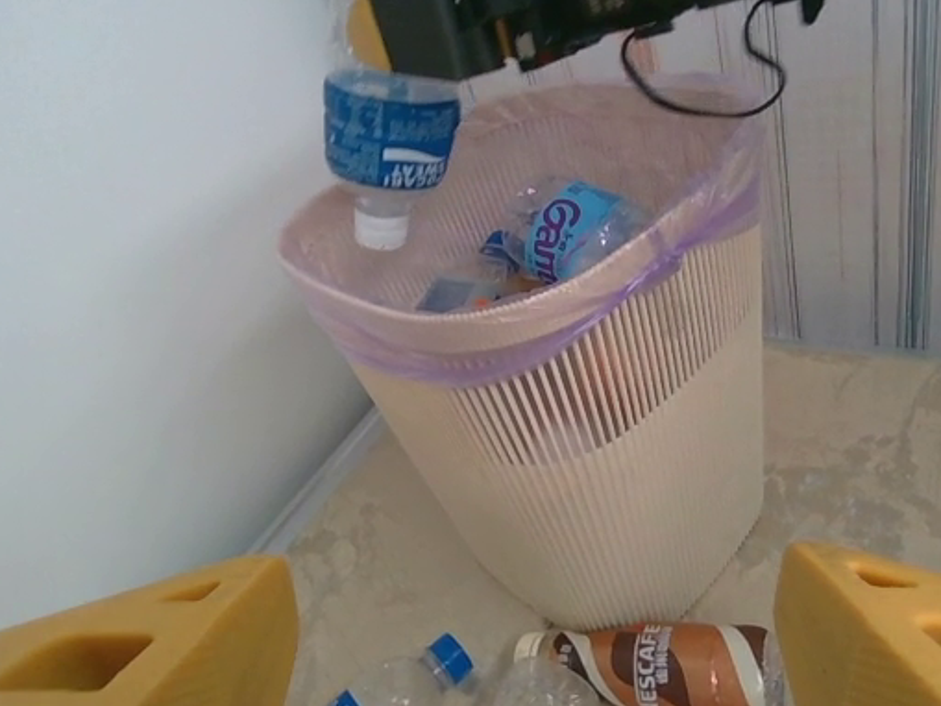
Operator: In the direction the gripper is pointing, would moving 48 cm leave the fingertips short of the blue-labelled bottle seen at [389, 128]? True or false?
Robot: False
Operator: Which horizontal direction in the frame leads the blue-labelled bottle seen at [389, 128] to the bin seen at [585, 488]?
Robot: right
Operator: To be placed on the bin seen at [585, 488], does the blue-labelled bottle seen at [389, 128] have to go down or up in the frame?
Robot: down
